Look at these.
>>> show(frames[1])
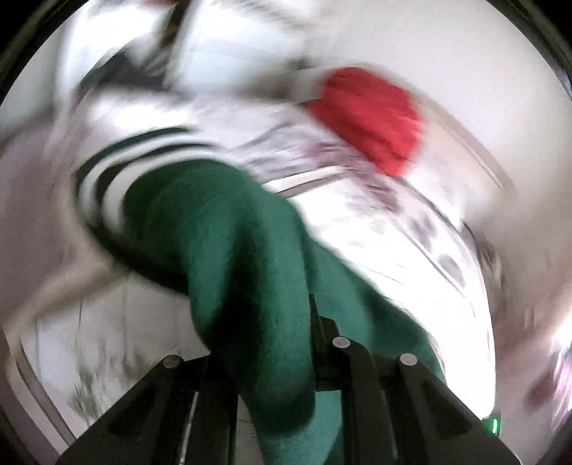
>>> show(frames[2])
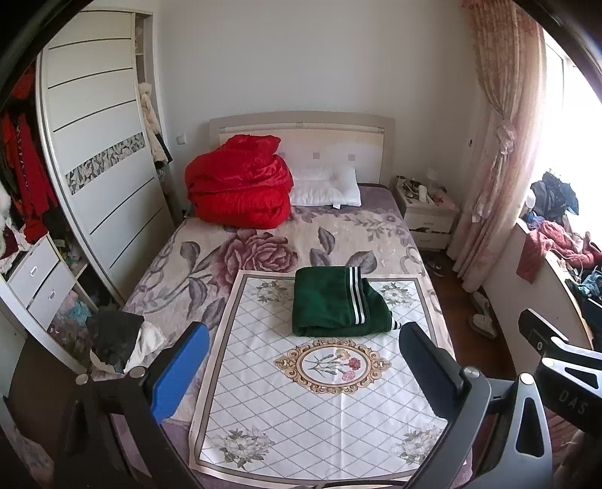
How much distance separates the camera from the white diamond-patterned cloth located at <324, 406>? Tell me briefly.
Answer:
About 56.8 centimeters.
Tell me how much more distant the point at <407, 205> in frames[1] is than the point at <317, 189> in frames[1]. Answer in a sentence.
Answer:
The point at <407, 205> in frames[1] sits 26.1 centimeters further back.
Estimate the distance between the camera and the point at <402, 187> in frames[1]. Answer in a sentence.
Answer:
The depth is 94.5 centimeters.
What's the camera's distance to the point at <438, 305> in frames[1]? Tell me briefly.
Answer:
Estimated at 47.4 centimeters.
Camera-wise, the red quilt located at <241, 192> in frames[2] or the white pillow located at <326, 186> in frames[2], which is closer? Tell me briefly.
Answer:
The red quilt, by the look of it.
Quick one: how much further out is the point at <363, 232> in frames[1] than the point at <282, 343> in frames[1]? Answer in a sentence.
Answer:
The gap is 44.4 centimeters.
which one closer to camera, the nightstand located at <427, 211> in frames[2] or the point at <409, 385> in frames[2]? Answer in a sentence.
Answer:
I'd say the point at <409, 385> in frames[2].
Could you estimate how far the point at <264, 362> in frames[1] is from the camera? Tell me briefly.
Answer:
Estimated at 6.6 centimeters.
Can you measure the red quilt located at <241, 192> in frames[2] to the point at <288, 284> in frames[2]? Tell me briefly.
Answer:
Straight line: 54.0 centimeters.
